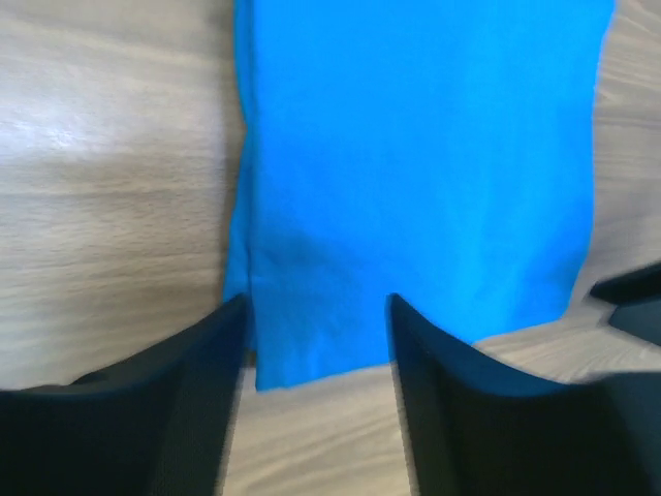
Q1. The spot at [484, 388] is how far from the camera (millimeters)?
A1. I'd estimate 64 mm.

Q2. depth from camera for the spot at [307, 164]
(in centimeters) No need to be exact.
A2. Maybe 18 cm.

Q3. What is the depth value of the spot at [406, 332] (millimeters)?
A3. About 113 mm.

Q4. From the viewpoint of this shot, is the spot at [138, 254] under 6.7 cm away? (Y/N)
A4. N

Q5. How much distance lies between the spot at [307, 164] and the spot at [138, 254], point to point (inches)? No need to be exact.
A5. It comes to 3 in.

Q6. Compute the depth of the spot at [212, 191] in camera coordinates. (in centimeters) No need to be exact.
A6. Roughly 17 cm.

